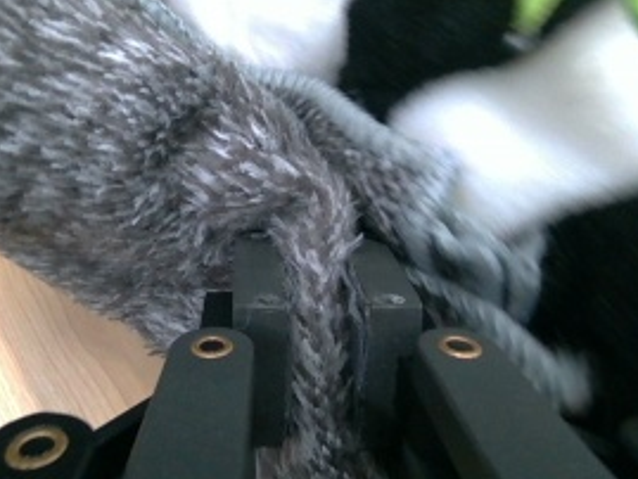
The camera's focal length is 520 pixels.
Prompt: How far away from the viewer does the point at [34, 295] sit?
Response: 16.6 cm

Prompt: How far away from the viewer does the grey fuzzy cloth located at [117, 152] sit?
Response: 10.0 cm

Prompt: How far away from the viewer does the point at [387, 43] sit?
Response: 11.8 cm

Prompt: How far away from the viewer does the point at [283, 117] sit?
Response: 9.9 cm

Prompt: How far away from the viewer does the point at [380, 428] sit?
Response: 8.3 cm

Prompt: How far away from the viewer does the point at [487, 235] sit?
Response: 9.5 cm

